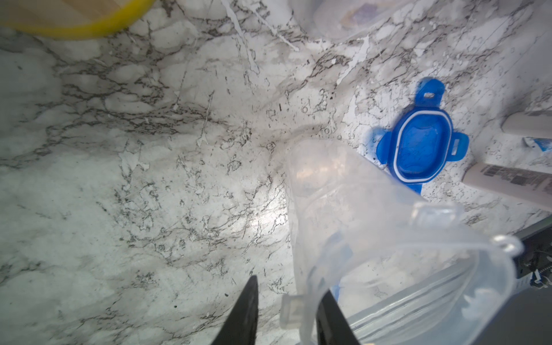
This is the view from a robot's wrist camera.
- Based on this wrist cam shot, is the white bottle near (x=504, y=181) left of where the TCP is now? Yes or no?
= no
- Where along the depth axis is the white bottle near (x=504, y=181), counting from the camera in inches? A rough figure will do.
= 9
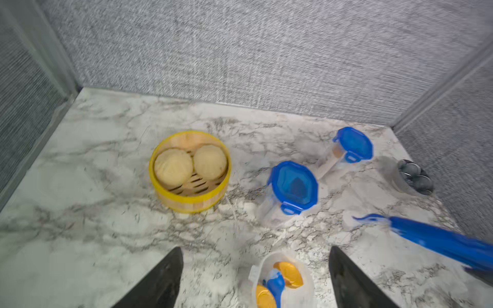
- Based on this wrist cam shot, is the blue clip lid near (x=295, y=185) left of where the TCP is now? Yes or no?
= no
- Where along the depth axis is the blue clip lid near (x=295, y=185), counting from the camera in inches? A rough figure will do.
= 11
